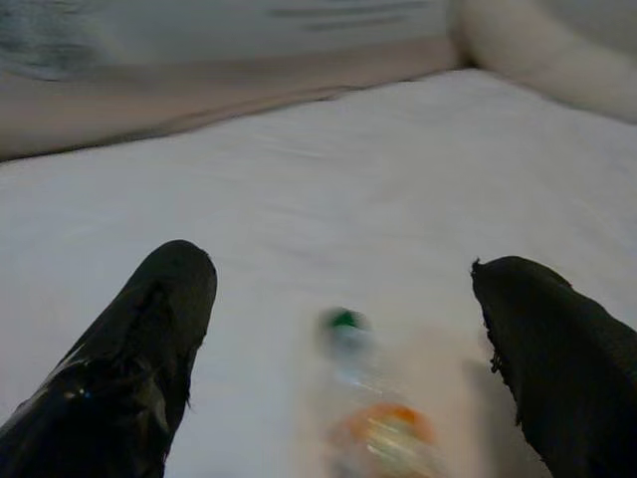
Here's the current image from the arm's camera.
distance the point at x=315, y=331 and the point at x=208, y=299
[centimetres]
20.2
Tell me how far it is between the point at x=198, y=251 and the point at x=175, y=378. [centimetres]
3.6
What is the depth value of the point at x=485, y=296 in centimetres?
9.9
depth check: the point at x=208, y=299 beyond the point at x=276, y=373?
no
